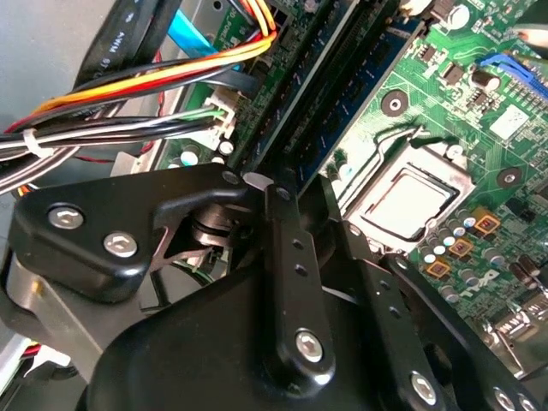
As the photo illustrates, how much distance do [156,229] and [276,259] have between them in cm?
3.1

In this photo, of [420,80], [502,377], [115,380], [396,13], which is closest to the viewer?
[115,380]

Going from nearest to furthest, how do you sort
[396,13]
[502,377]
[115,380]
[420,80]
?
1. [115,380]
2. [502,377]
3. [396,13]
4. [420,80]

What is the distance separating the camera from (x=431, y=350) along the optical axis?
0.10 m

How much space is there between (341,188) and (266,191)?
0.06 m

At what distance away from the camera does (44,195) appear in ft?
0.24

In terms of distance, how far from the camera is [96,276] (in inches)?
2.61

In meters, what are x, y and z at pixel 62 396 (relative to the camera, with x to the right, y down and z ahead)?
(-0.125, 0.115, 0.200)

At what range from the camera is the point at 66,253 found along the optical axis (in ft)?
0.21

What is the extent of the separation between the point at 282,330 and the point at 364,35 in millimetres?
115

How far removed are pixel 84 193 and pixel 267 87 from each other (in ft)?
0.30

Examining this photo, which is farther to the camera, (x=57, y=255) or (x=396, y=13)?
(x=396, y=13)

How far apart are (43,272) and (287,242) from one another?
5.7cm

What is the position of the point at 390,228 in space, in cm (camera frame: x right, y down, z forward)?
(6.2, 1.3, 18.0)

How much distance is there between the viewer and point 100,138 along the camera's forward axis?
10.4 centimetres

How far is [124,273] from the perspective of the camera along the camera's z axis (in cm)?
6.7

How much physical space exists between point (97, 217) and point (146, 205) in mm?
13

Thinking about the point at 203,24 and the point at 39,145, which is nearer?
the point at 39,145

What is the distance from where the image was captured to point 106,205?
78 mm

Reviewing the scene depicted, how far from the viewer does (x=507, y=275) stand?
20.6 centimetres

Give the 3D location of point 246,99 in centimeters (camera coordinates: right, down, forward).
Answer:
(-1.2, -4.4, 14.6)

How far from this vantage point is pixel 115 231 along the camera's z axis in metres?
0.07

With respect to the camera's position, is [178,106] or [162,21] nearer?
[162,21]
